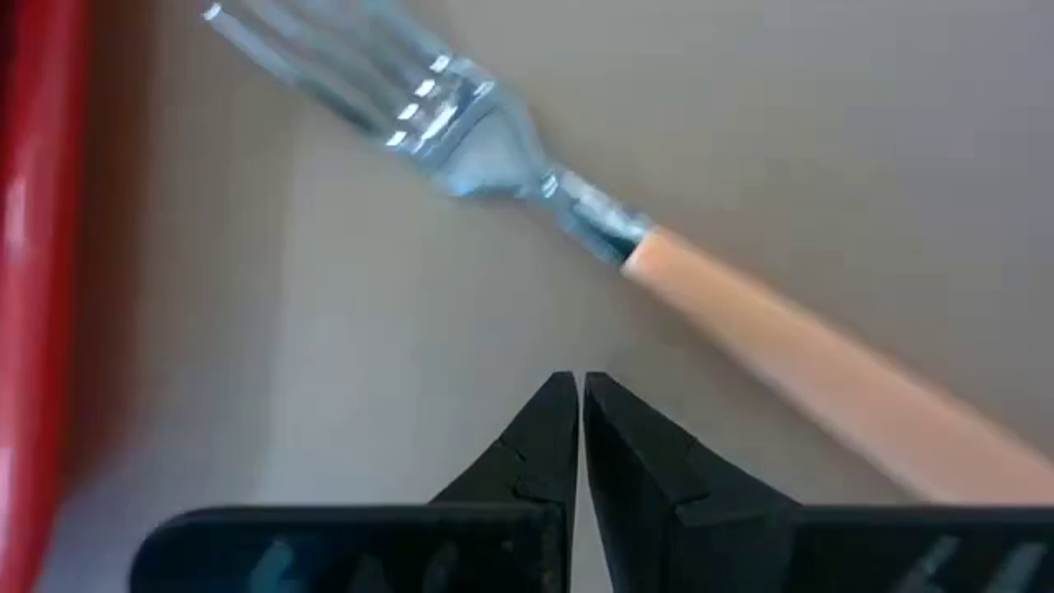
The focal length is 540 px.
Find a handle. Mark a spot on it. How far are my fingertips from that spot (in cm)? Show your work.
Where the fingertips would meet: pixel (581, 395), depth ≈ 11.0 cm
Handle: pixel (942, 450), depth ≈ 10.6 cm
Forward = object depth - fingertip depth = 10.6 - 11.0 = -0.4 cm
Right of the fingertips ≈ 7.2 cm
Down from the fingertips ≈ 1.1 cm
Total distance = √(forward² + right² + down²) = √((-0.4)² + 7.2² + 1.1²) = 7.3 cm
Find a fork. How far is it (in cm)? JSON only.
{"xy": [346, 48], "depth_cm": 11.1}
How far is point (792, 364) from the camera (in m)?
0.107
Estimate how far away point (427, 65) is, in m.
0.110
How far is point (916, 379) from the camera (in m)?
0.107
